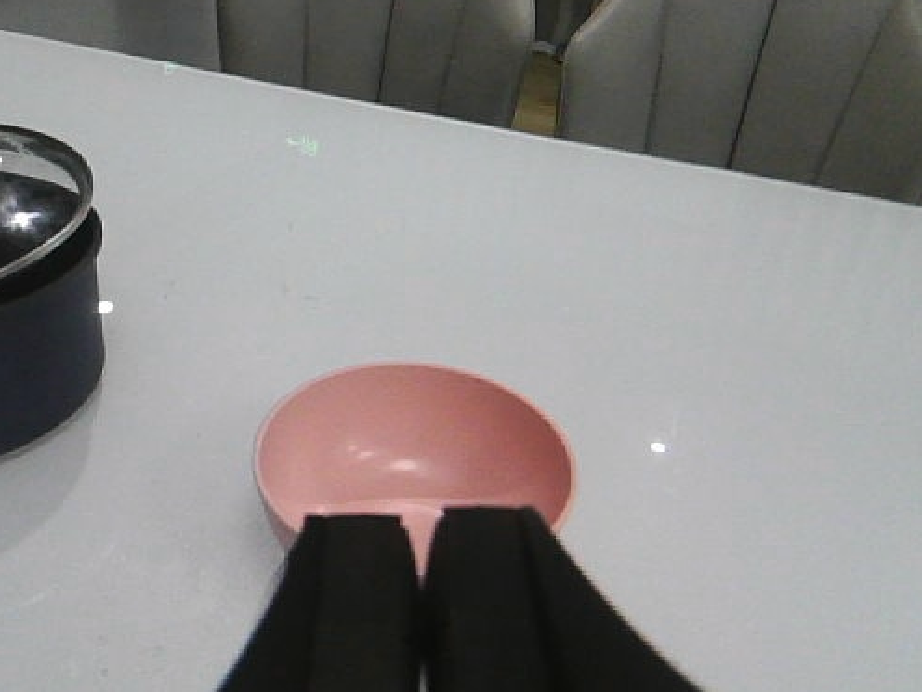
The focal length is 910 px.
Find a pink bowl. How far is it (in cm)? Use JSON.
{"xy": [398, 439], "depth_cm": 45.3}
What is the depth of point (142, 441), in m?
0.467
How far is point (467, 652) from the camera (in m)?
0.090
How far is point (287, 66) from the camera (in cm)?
138.5
